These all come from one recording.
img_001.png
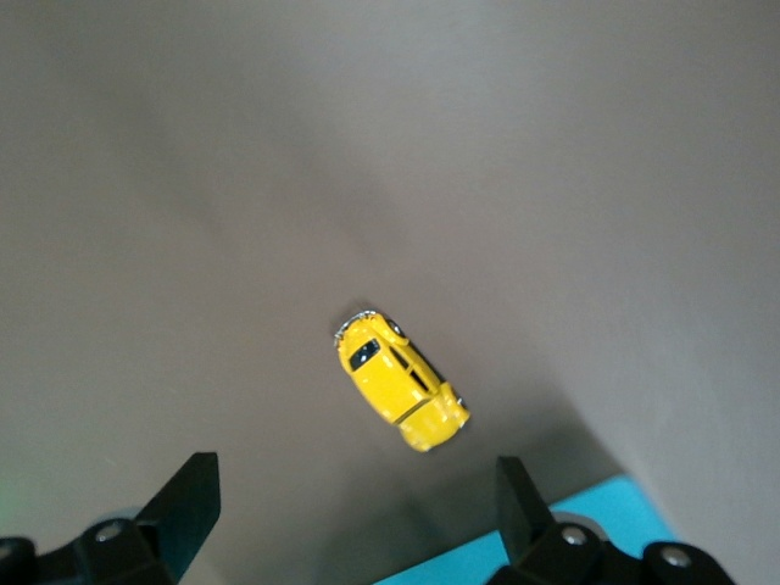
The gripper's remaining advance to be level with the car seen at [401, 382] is 0.148 m.
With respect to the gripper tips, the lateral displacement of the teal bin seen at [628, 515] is 0.177 m right.
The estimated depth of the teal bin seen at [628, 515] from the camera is 0.327 m.
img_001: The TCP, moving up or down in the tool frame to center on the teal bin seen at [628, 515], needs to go 0.113 m down.
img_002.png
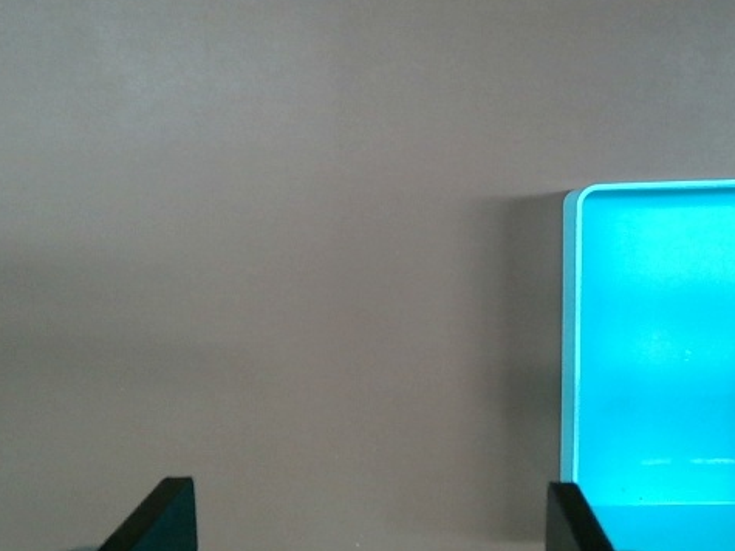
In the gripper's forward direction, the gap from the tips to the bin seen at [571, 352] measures 0.300 m.
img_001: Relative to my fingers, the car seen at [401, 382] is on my right.
